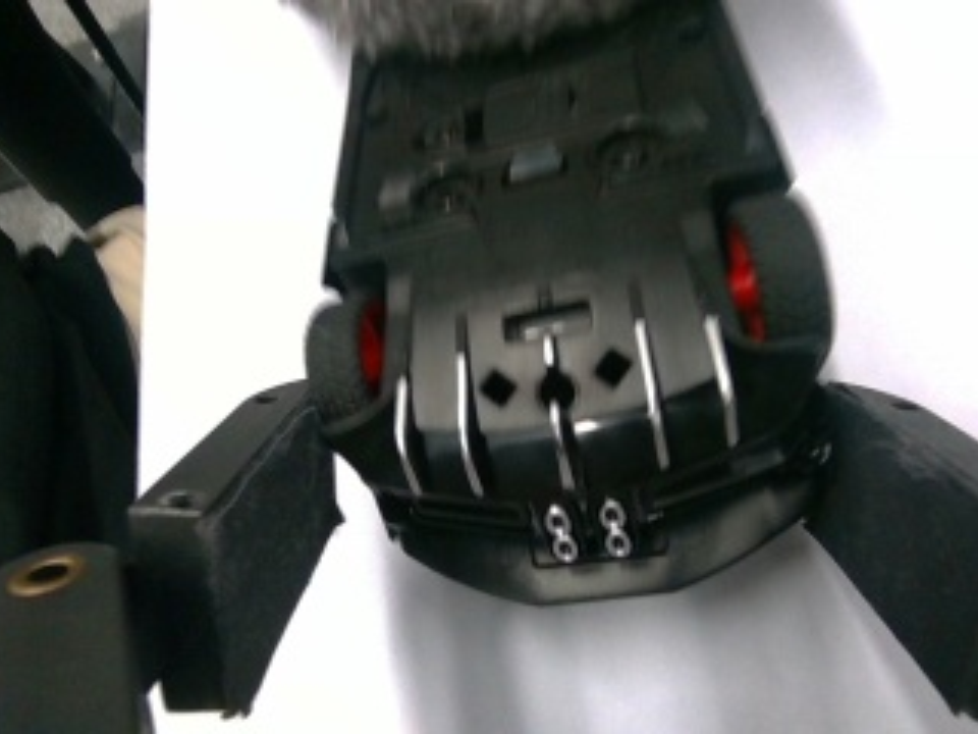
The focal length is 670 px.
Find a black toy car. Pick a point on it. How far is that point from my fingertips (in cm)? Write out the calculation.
Where the fingertips would meet: at (558, 405), depth ≈ 11.2 cm
Black toy car: at (566, 347), depth ≈ 7.5 cm
Ahead = object depth − fingertip depth = 7.5 − 11.2 = -3.7 cm
Right of the fingertips ≈ -0.2 cm
Down from the fingertips ≈ -0.9 cm
Distance = √(ahead² + right² + down²) = √((-3.7)² + (-0.2)² + (-0.9)²) = 3.8 cm
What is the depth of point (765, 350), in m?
0.072
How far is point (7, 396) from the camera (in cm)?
20.7
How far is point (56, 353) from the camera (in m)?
0.234
